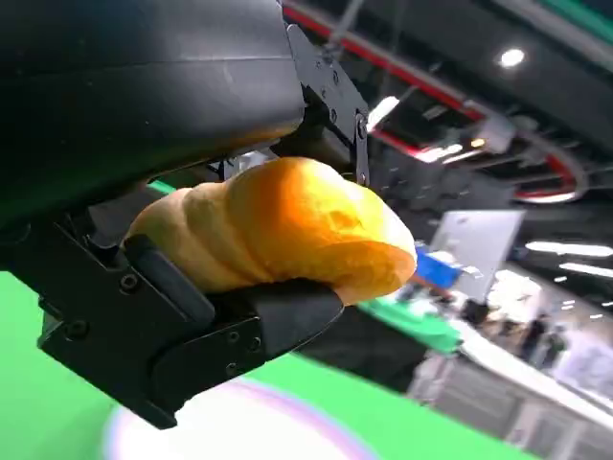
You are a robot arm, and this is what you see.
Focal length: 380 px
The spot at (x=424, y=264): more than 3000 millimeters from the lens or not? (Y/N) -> N
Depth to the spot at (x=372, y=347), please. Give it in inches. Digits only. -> 42.4
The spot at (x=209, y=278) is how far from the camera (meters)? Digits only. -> 0.103
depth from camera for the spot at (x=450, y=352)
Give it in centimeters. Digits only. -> 112.1
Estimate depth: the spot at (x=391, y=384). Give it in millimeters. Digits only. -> 1102
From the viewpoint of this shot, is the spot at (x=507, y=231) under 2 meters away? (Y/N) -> Y
